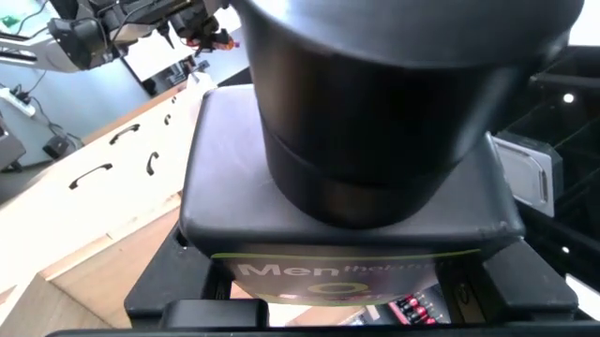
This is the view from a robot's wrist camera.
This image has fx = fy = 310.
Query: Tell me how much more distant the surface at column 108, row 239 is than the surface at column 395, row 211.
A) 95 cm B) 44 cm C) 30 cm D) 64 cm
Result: B
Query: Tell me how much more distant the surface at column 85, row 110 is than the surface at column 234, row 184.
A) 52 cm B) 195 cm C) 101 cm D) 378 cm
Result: B
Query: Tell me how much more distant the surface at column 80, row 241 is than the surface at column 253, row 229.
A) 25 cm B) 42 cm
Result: B
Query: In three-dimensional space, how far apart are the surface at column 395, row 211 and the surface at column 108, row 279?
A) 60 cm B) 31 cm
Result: A
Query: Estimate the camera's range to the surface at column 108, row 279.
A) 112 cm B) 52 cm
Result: B
